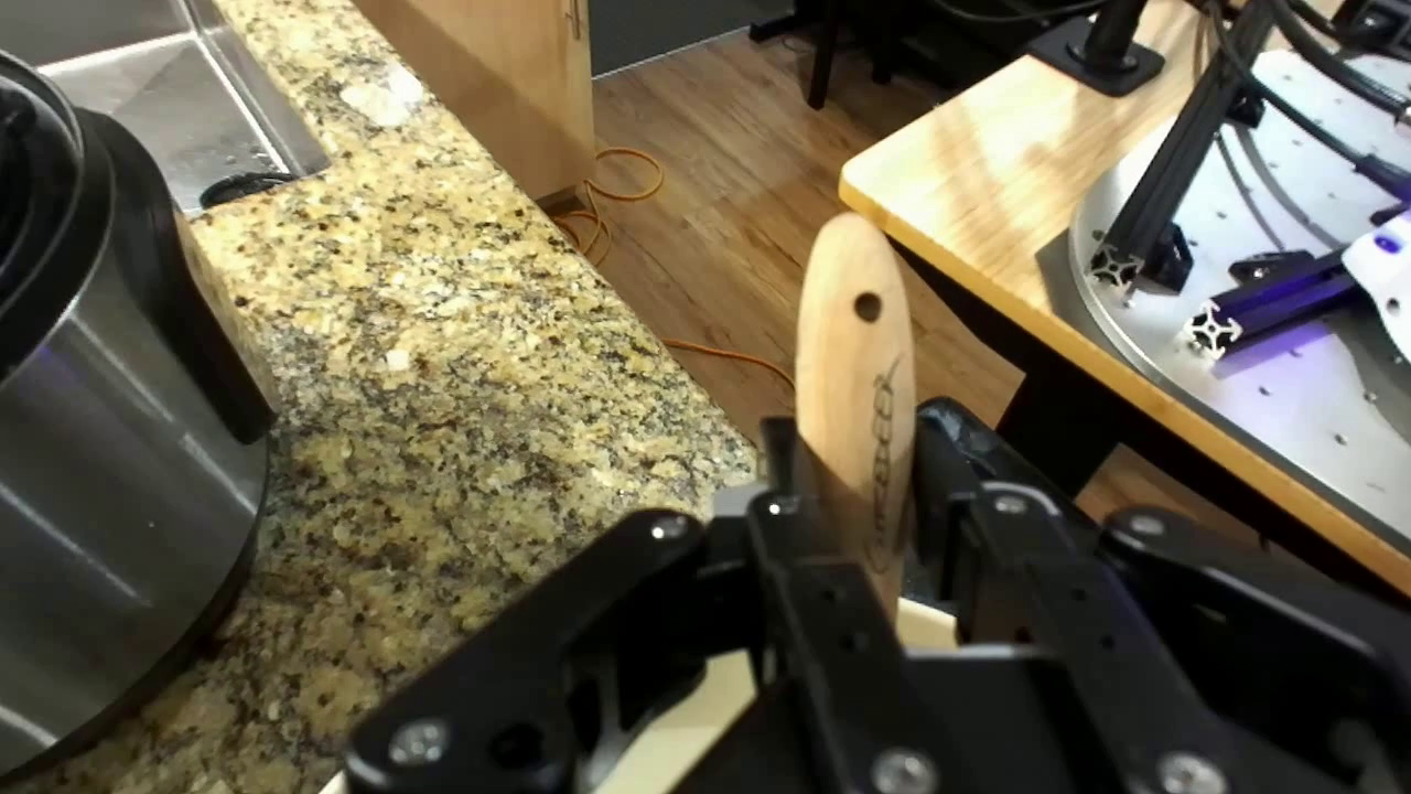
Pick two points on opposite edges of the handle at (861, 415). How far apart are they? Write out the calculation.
Physical size: about 2.1 cm
Opposite edges: (797, 415), (913, 415)
Apparent size = 913 - 797 = 116 px
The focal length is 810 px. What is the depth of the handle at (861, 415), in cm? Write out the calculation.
Distance from the camera = focal length * physical size / apparent size = 810 * 2.1 / 116 = 14.7 cm
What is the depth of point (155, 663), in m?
0.303
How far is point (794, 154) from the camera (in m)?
2.003
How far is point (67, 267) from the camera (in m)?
0.233
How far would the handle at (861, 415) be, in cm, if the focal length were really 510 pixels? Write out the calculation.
Distance from the camera = focal length * physical size / apparent size = 510 * 2.1 / 116 = 9.2 cm
